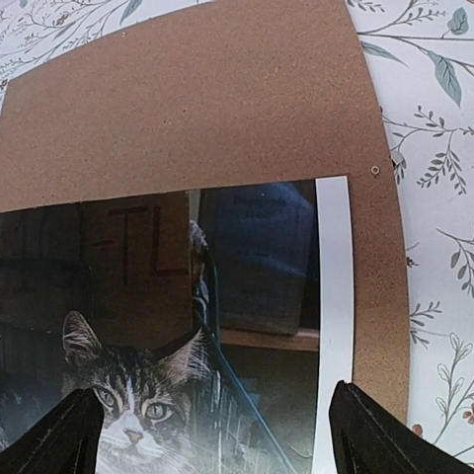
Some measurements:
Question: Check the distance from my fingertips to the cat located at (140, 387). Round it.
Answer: 4 in

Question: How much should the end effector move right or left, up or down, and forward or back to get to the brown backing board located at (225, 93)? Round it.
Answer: 0 in to the right, then 3 in up, then 6 in forward

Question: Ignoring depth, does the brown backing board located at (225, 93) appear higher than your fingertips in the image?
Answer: yes

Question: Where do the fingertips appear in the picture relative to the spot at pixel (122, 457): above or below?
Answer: above

